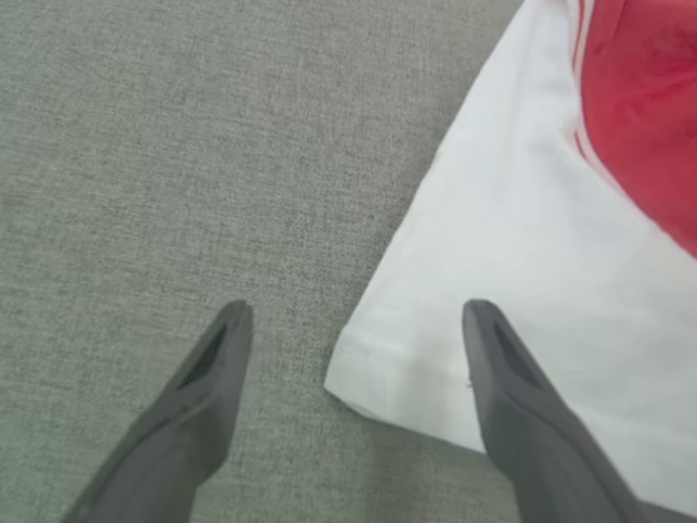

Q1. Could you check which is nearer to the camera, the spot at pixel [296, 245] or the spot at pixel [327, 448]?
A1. spot at pixel [327, 448]

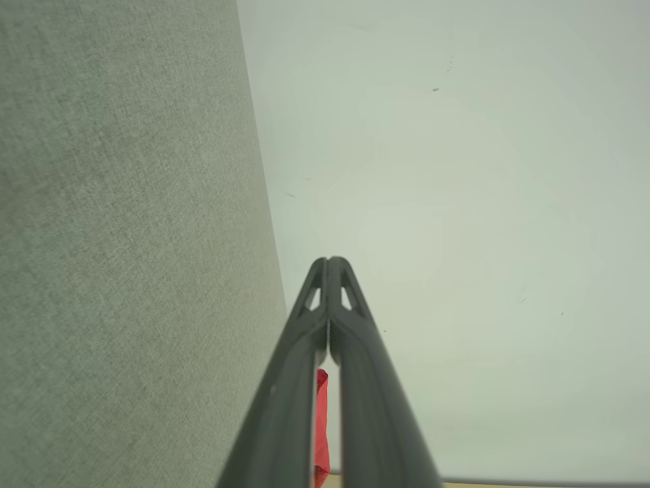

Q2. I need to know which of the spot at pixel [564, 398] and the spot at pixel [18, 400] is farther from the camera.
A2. spot at pixel [564, 398]

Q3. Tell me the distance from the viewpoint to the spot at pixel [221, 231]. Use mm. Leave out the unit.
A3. 333

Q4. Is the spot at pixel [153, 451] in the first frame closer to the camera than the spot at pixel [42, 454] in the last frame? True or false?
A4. true

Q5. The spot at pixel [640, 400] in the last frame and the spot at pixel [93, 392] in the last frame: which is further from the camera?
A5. spot at pixel [640, 400] in the last frame

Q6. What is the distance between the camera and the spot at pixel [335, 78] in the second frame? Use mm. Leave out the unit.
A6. 504

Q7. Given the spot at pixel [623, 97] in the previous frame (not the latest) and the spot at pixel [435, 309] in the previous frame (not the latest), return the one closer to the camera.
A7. spot at pixel [435, 309] in the previous frame (not the latest)

